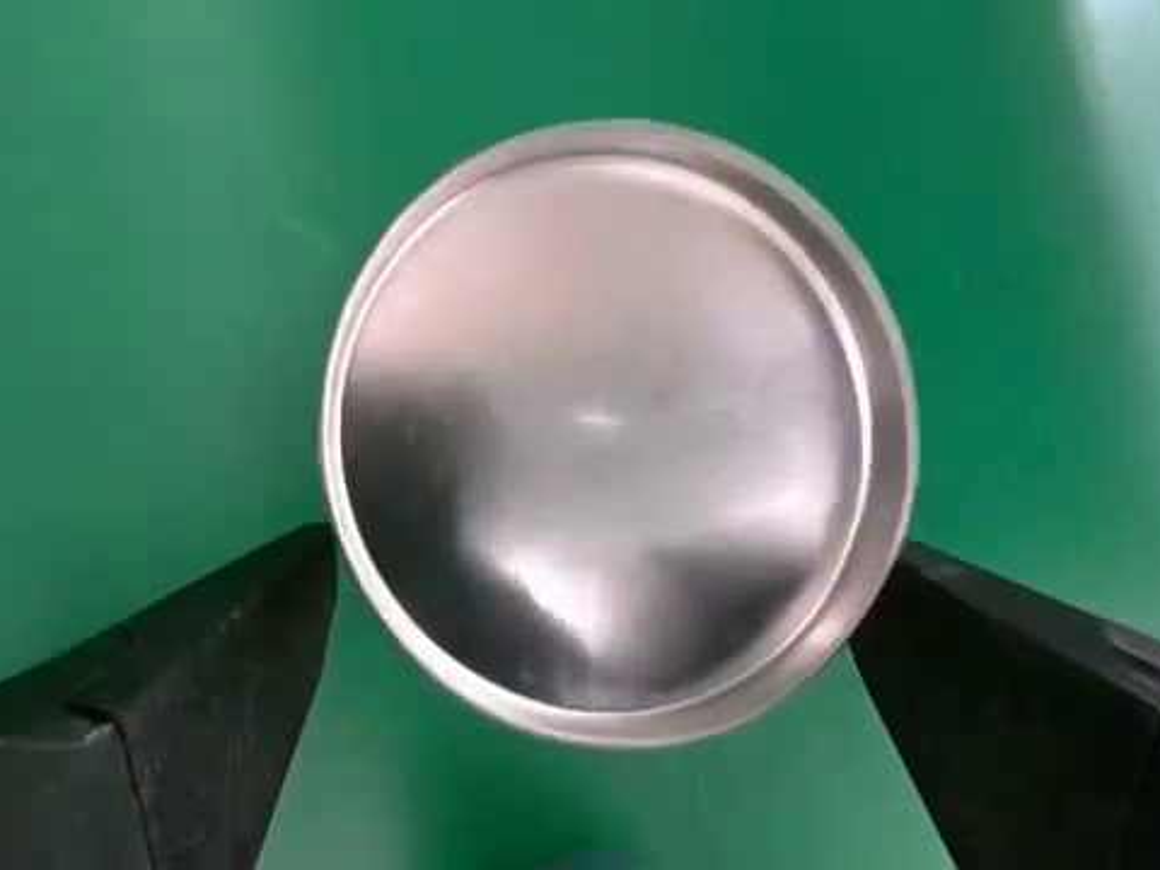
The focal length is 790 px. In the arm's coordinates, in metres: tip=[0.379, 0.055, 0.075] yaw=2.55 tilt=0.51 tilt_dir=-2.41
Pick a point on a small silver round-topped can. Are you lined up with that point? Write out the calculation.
Small silver round-topped can: at (619, 460)
Going straight down, the gripper lands at: (608, 564)
Error right in the image ≈ -0.003 m
Error up in the image ≈ 0.013 m
Image right, in the arm's axes = (cos(yaw), sin(yaw)) = (cos(2.55), sin(2.55)) = (-0.830, 0.558)
Image up, in the arm's axes = (-sin(yaw), cos(yaw)) = (-0.558, -0.830)
Move = error right × image right + error up × image up = -0.003 × (-0.830, 0.558) + 0.013 × (-0.558, -0.830) = (-0.005, -0.012) m
New position = tip + move = (0.379, 0.055) + (-0.005, -0.012) = (0.374, 0.043) m
Distance to move = √((-0.005)² + (-0.012)²) = 0.013 m
Lined up (within 0.02 m)? 0.013 < 0.02, so yes
